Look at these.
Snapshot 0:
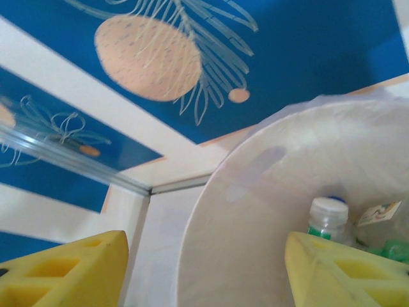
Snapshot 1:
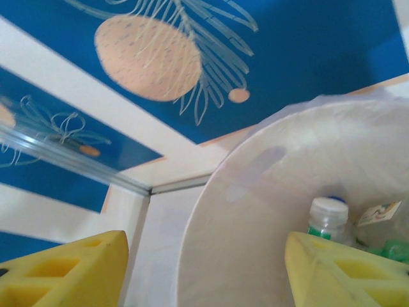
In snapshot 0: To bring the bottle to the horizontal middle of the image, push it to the left.
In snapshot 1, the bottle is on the right.
